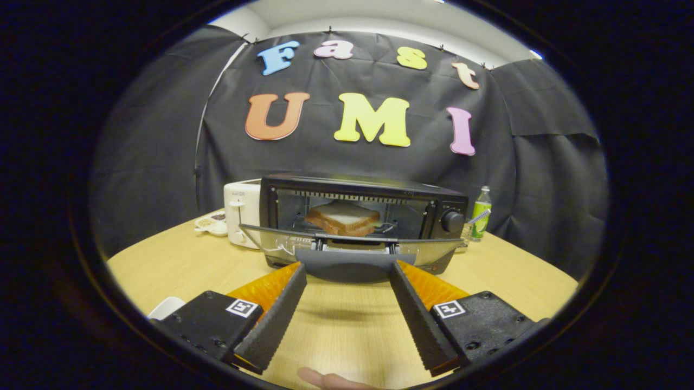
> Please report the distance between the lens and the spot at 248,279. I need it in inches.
9.6 inches.
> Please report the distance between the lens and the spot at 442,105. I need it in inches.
28.7 inches.
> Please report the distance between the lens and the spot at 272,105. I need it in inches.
27.2 inches.
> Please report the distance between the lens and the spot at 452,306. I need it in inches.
2.5 inches.
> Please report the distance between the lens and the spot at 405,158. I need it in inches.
29.4 inches.
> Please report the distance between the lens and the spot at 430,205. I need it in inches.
10.2 inches.
